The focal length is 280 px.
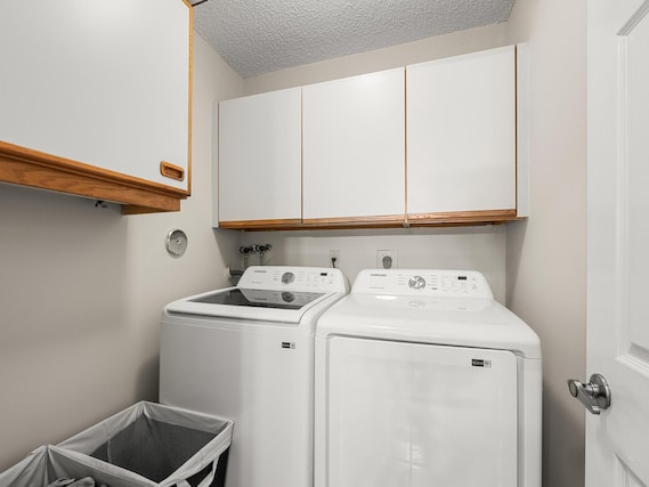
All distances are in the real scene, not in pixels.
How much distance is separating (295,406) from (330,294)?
610mm

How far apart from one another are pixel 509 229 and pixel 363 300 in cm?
95

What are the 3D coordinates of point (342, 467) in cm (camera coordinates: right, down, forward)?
(6, 80, 102)

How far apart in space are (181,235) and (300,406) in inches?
43.2

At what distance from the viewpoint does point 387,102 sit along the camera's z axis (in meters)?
1.50

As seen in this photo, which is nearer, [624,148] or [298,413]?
[624,148]

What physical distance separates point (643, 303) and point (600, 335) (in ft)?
0.51

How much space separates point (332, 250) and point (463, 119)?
1.06m

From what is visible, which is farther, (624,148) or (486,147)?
(486,147)

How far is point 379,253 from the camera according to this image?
1.85m

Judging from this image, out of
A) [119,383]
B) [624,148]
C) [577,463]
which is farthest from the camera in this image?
[119,383]

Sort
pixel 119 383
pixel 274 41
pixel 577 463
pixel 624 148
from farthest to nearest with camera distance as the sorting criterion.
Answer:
pixel 274 41 > pixel 119 383 > pixel 577 463 > pixel 624 148

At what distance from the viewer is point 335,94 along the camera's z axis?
158cm

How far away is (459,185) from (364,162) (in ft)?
1.61

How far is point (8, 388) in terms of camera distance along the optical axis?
0.91 m

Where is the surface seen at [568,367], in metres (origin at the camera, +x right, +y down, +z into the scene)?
(0.79, 0.40, 0.93)

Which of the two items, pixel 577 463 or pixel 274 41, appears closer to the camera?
pixel 577 463

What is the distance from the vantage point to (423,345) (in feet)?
3.15

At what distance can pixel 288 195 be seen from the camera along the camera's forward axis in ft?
5.52

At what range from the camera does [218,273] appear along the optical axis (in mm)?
1873

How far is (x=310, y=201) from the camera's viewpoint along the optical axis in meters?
1.64

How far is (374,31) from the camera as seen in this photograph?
1.65 metres

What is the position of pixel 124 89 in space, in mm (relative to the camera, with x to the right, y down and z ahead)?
(-605, -465, 847)
